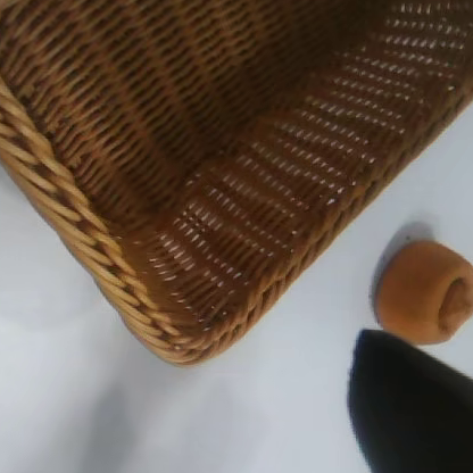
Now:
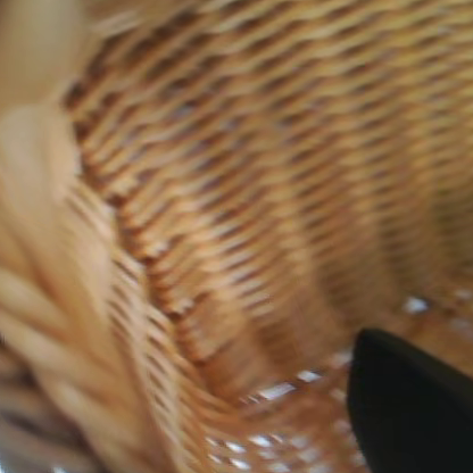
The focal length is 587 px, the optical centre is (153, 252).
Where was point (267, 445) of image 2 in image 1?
[141, 243]
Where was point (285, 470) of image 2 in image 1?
[152, 251]
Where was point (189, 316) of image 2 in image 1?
[79, 169]
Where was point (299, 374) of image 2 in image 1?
[155, 200]
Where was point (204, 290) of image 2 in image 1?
[84, 151]
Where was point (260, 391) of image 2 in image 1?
[133, 213]
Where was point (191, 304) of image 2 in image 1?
[78, 160]
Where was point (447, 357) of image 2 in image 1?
[233, 171]
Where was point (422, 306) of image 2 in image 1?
[221, 152]
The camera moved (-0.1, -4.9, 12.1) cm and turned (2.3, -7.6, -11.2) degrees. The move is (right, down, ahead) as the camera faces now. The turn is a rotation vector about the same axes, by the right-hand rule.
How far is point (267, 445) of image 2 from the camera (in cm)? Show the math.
In image 1: (141, 243)
Lens distortion: small
Corrected for the turn = (141, 243) rotated by (-2.3, 7.6, 11.2) degrees = (218, 272)
Shift in y = 272 - 445 = -173 px
Pixels from centre = 272 - 252 = 20 px
Depth = (focal length · move down - pixels from centre · move ahead) / shift = (587 · (-4.9) - 20 · 12.1) / (-173) = (-2876.3 - 242) / (-173) = -3118.3 / (-173) = 18.0 cm
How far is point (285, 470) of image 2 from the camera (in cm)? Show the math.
In image 1: (152, 251)
Lens distortion: small
Corrected for the turn = (152, 251) rotated by (-2.3, 7.6, 11.2) degrees = (228, 282)
Shift in y = 282 - 470 = -188 px
Pixels from centre = 282 - 252 = 30 px
Depth = (focal length · move down - pixels from centre · move ahead) / shift = (587 · (-4.9) - 30 · 12.1) / (-188) = (-2876.3 - 363) / (-188) = -3239.3 / (-188) = 17.2 cm
